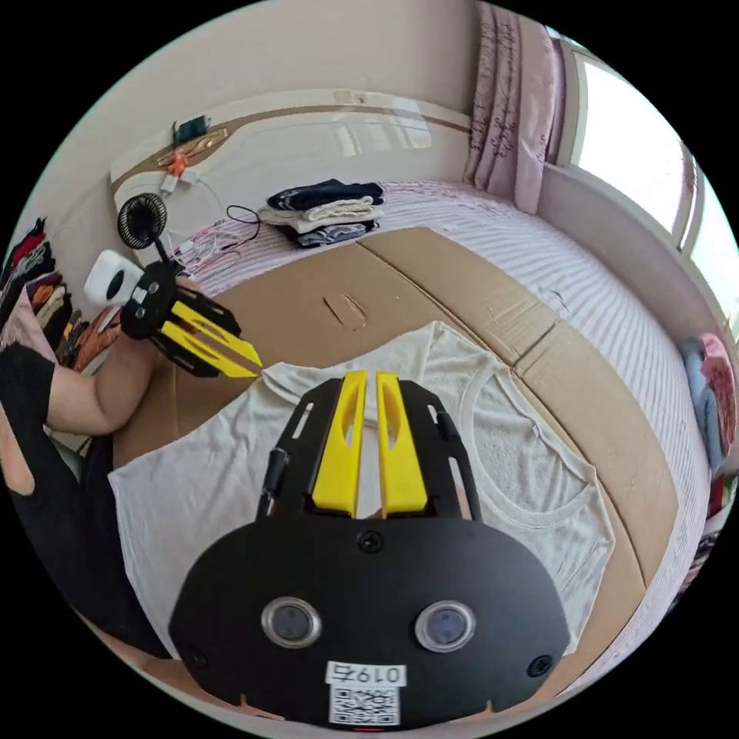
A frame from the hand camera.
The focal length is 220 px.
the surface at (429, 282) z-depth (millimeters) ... 524
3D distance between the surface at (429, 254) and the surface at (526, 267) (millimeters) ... 427
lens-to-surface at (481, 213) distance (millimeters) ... 954
